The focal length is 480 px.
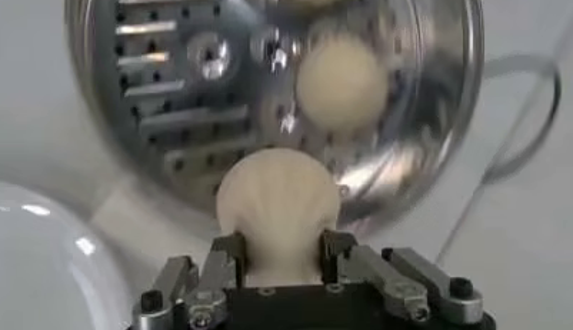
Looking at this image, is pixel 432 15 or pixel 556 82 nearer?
pixel 432 15

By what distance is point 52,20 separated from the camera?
447 mm

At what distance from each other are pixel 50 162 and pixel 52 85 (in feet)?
0.251

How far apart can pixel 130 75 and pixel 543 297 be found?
0.404 m

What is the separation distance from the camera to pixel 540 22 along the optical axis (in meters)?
0.592

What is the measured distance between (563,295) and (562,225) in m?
0.073

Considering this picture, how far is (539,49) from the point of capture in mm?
592

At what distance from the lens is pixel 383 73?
0.361m

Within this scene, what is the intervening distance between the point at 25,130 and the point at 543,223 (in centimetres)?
52.4

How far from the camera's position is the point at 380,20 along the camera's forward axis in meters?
0.381

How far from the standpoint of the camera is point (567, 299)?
428mm

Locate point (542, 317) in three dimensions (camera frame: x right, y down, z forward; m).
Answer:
(0.223, 0.133, 0.435)

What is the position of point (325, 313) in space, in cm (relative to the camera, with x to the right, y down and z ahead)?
(1.2, 4.6, 15.2)

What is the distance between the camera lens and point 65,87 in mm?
456

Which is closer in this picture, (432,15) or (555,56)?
(432,15)

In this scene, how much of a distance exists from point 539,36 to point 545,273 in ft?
0.990

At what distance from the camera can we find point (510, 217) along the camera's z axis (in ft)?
1.766

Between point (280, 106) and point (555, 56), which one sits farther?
point (555, 56)

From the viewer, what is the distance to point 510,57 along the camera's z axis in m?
0.588

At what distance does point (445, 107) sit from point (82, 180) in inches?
13.64

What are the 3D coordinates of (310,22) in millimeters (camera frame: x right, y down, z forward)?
(19, -114, 372)
